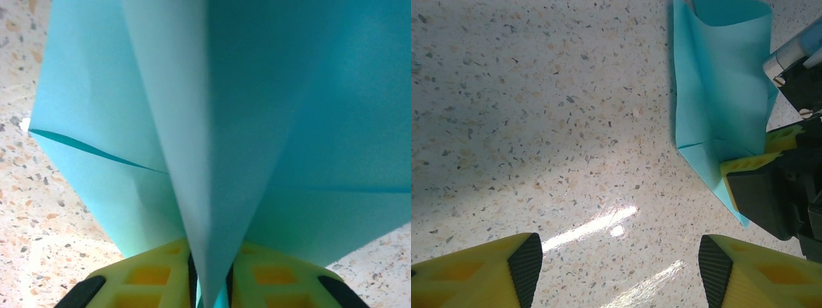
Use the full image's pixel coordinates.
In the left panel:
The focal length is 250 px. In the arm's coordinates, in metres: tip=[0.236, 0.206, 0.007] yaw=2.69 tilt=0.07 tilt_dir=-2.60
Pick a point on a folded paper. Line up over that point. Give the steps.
Folded paper: pixel (257, 96)
Going straight down, the gripper lands at: (210, 250)
Error right in the picture ~ 0.013 m
Error up in the picture ~ 0.056 m
Picture right, in the arm's axes = (cos(yaw), sin(yaw)) = (cos(2.69), sin(2.69)) = (-0.900, 0.436)
Picture up, in the arm's axes = (-sin(yaw), cos(yaw)) = (-0.436, -0.900)
Move = error right * picture right + error up * picture up = 0.013 * (-0.900, 0.436) + 0.056 * (-0.436, -0.900) = (-0.036, -0.045) m
New position = tip + move = (0.236, 0.206) + (-0.036, -0.045) = (0.200, 0.161) m
Distance to move = sqrt((-0.036)**2 + (-0.045)**2) = 0.058 m
Lined up before the move (within 0.02 m)? 0.058 >= 0.02, so no
